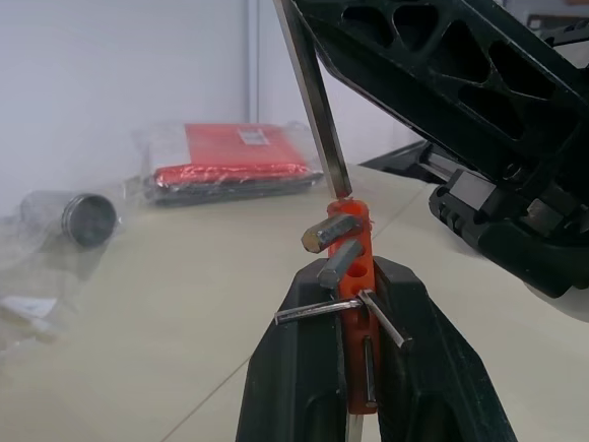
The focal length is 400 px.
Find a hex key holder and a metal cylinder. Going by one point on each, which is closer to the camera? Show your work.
Hex key holder: at (351, 259), depth ~ 7.9 cm
Metal cylinder: at (83, 217), depth ~ 41.2 cm
Comparison: 7.9 < 41.2
Closer to the camera: hex key holder
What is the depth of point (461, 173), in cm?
10.2
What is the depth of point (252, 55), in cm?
98.9
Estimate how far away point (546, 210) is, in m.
0.088
